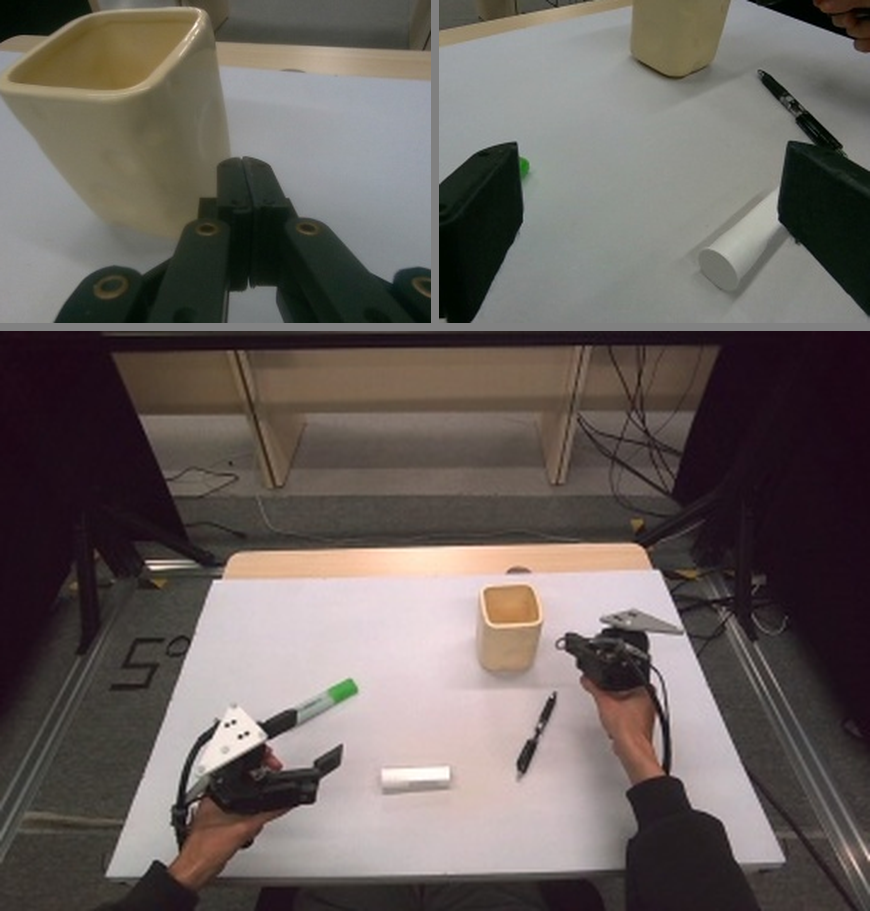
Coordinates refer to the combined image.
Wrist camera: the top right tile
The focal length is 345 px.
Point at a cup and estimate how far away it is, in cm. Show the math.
Pixel: (682, 13)
Opposite edges: (632, 2), (723, 25)
Size in pixels = √((723 − 632)² + (25 − 2)²) = 94 px
Physical size ≈ 10.1 cm
Distance from the camera = focal length × physical size ÷ size in pixels = 345 × 10.1 ÷ 94 = 37.1 cm
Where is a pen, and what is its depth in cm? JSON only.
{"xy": [799, 112], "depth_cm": 34.2}
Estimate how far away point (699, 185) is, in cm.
26.7
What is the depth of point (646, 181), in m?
0.267
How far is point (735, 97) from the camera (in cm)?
37.1
